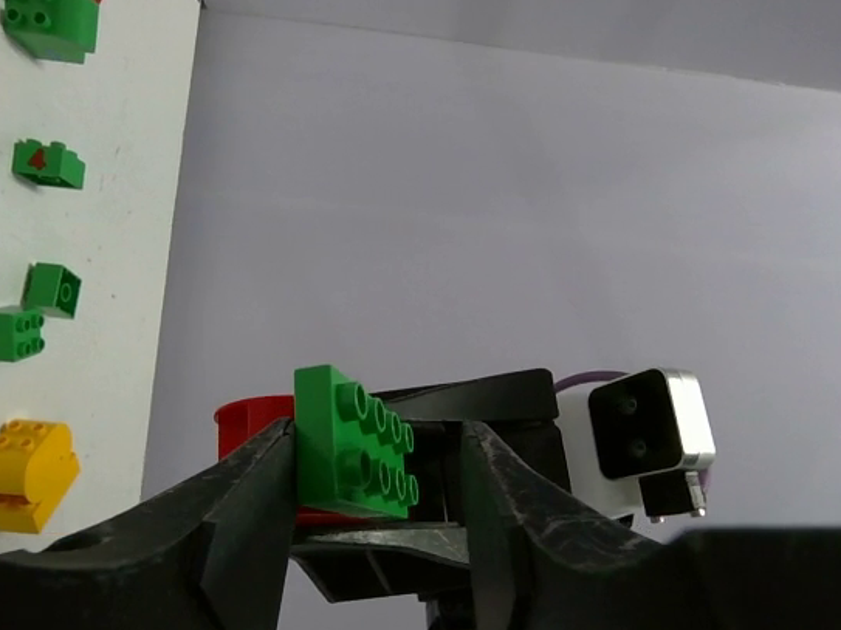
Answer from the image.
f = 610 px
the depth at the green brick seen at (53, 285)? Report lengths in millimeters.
422 mm
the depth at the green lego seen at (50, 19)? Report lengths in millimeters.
371 mm
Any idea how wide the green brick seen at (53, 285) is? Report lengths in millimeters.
36 mm
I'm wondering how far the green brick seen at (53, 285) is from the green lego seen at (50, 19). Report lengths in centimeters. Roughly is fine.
17 cm
